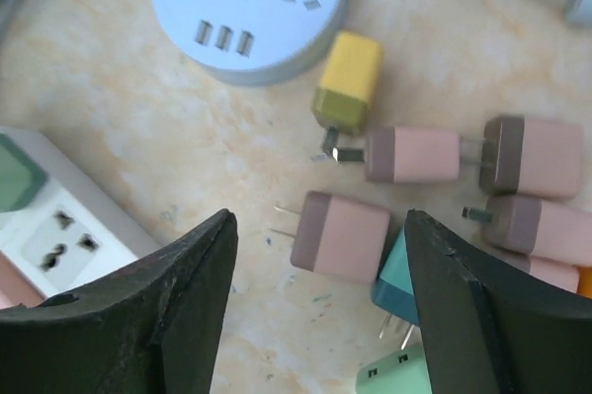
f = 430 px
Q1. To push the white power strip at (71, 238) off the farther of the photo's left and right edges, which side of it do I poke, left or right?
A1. left

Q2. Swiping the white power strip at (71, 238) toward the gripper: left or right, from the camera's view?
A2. right

